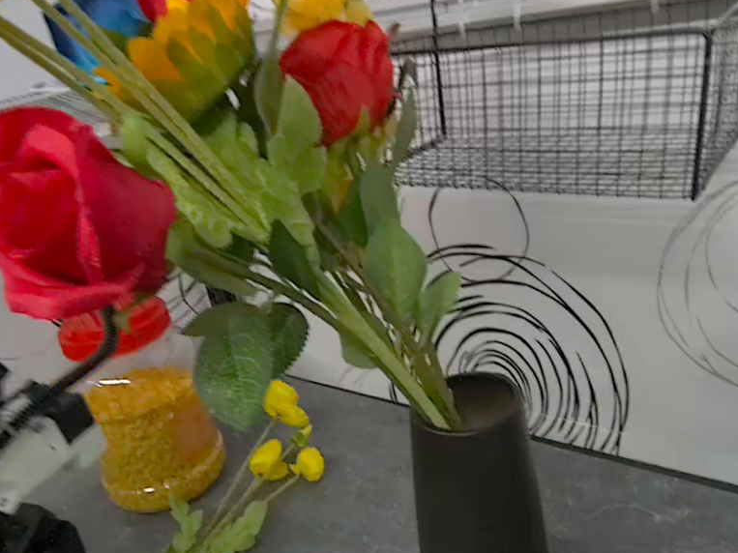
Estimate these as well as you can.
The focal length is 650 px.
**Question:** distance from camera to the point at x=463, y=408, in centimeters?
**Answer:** 40.1 centimeters

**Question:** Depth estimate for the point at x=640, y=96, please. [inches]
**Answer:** 21.9 inches

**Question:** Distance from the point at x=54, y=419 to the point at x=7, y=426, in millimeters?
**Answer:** 31 millimeters

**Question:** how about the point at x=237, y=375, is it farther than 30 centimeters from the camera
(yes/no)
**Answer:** no

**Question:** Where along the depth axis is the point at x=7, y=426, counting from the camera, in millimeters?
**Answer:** 438 millimeters

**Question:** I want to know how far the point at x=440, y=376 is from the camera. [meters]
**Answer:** 0.383 meters

